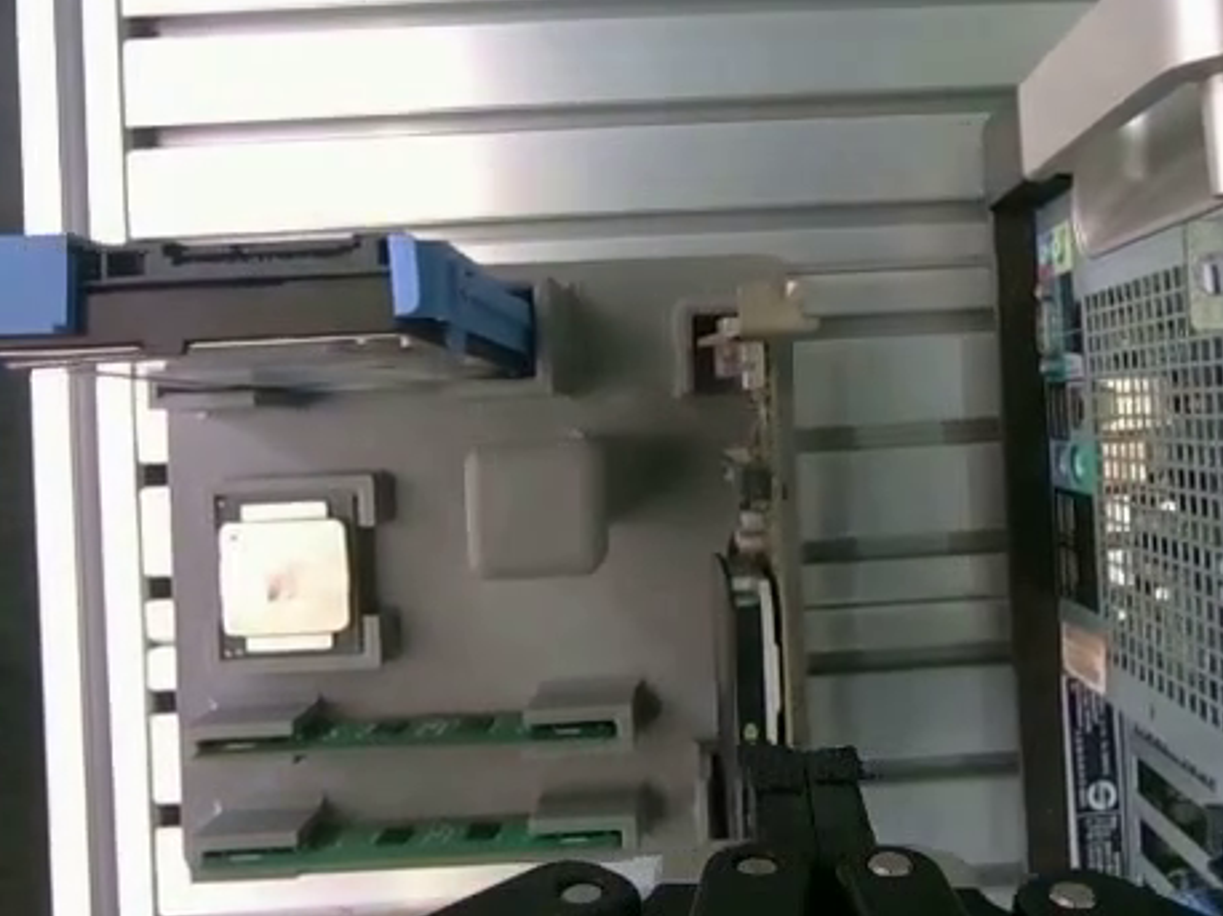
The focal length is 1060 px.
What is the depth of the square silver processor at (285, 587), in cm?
35.6
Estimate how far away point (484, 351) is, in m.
0.280
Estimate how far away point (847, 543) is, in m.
0.376
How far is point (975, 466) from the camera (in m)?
0.377
